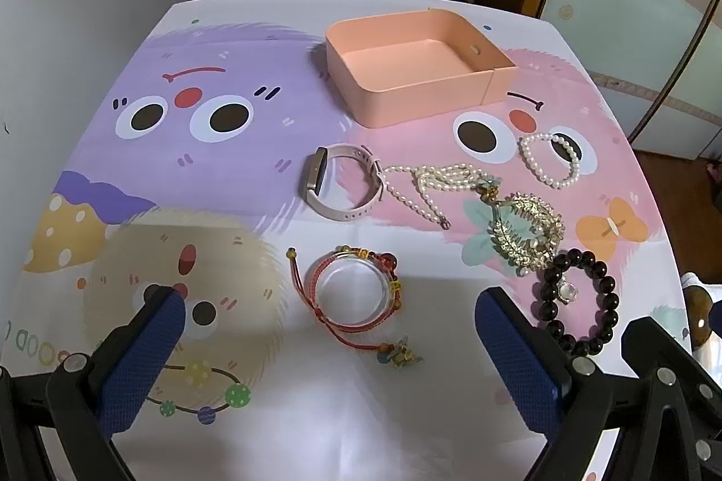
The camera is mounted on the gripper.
the watch width: 6.4 centimeters
viewer distance to the peach box: 37.0 centimeters
